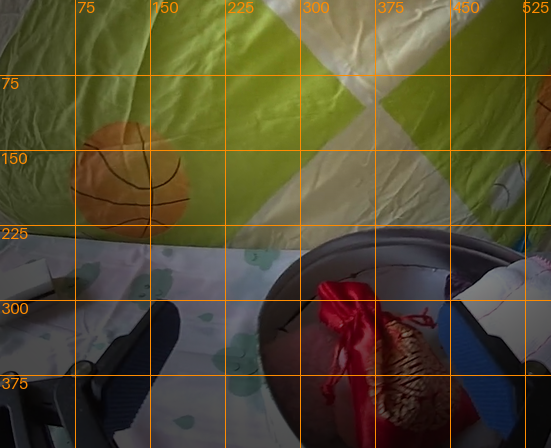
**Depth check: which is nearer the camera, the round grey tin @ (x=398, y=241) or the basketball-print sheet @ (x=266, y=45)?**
It's the basketball-print sheet.

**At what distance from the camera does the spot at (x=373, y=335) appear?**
Roughly 153 mm.

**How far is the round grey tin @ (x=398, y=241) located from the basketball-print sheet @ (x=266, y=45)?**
approx 217 mm

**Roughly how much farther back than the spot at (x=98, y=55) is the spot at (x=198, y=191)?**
The gap is 86 mm.

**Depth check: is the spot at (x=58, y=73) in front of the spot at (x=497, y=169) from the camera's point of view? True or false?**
True.

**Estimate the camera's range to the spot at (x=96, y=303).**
Estimated at 266 mm.

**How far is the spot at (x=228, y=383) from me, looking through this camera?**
The depth is 201 mm.

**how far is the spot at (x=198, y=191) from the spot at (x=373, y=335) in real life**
I'd say 231 mm.

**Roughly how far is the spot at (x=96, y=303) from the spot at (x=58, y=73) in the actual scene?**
Estimated: 236 mm.

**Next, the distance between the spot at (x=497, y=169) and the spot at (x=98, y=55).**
roughly 462 mm

